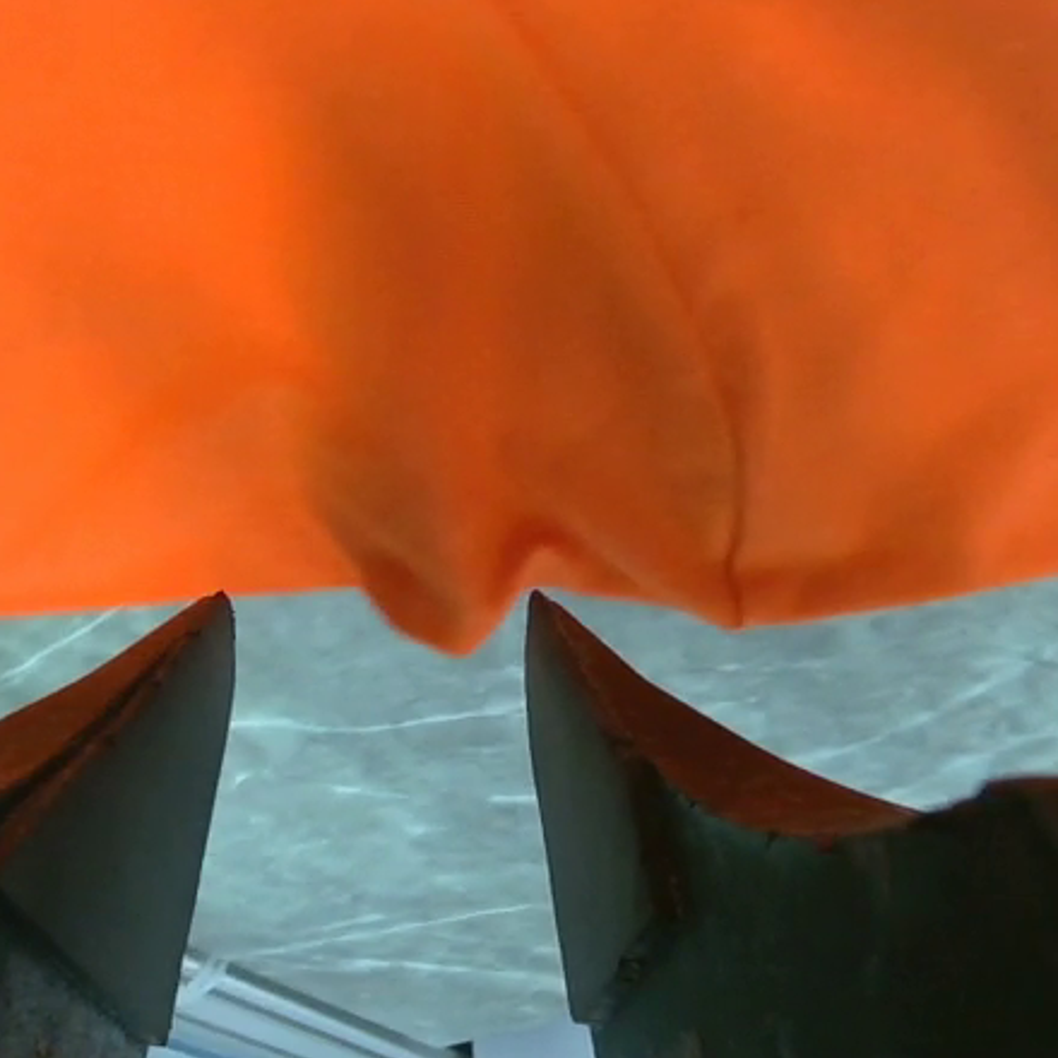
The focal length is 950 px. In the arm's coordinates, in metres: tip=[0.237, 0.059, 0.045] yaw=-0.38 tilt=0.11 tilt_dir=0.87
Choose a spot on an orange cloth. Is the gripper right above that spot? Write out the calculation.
Orange cloth: pixel (691, 270)
Where the gripper would land: (374, 473)
Error right in the picture ≈ 0.051 m
Error up in the picture ≈ 0.040 m
Picture right, in the arm's axes = (cos(yaw), sin(yaw)) = (cos(-0.38), sin(-0.38)) = (0.929, -0.371)
Picture up, in the arm's axes = (-sin(yaw), cos(yaw)) = (0.371, 0.929)
Move = error right · picture right + error up · picture up = 0.051 · (0.929, -0.371) + 0.040 · (0.371, 0.929) = (0.062, 0.018) m
New position = tip + move = (0.237, 0.059) + (0.062, 0.018) = (0.299, 0.077) m
Length of the move = √(0.062² + 0.018²) = 0.065 m
Lined up (within 0.02 m)? 0.065 ≥ 0.02, so no
